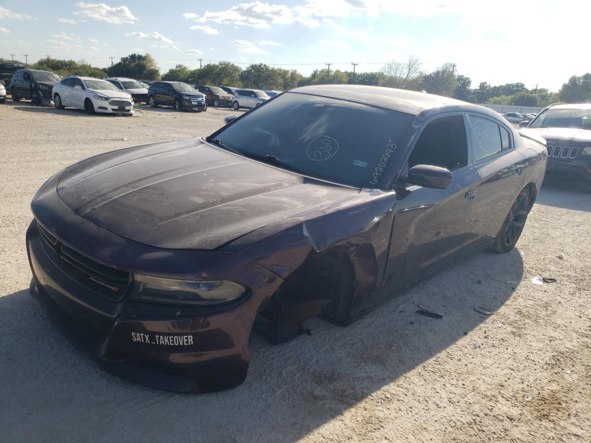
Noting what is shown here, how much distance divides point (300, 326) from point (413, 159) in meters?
1.43

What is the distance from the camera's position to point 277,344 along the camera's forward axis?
2.80 metres

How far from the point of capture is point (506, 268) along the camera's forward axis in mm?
4625

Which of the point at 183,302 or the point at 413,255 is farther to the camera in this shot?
the point at 413,255

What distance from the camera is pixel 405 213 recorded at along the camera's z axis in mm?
2965

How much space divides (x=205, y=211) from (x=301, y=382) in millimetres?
1134

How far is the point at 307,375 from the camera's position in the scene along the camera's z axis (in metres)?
2.63

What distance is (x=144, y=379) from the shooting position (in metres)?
2.09

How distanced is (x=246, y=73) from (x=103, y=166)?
7105 cm

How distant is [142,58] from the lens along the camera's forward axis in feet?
222

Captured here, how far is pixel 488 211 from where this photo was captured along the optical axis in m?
4.11

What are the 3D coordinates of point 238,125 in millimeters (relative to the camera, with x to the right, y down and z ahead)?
(-492, -837, 3871)

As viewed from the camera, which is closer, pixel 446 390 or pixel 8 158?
pixel 446 390

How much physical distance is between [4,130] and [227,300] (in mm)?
11902

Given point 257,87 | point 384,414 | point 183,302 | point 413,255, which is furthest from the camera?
point 257,87

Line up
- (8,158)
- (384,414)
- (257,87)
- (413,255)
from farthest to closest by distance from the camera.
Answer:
(257,87)
(8,158)
(413,255)
(384,414)

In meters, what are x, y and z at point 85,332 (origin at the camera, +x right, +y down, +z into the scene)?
(-1.07, 0.56, 2.26)

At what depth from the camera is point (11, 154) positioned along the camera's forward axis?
8.04 metres

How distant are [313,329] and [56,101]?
766 inches

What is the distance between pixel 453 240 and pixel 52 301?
9.57 feet

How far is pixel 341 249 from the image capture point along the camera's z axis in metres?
2.52

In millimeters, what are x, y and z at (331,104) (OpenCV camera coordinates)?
(289, -946, 3598)
